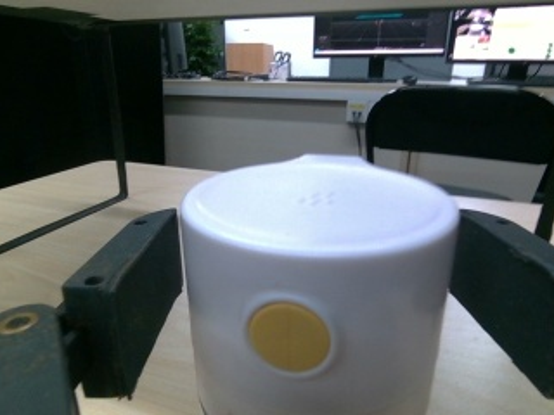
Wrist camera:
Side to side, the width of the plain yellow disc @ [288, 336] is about 0.5 inches.
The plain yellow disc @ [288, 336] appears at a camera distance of 2.5 inches.
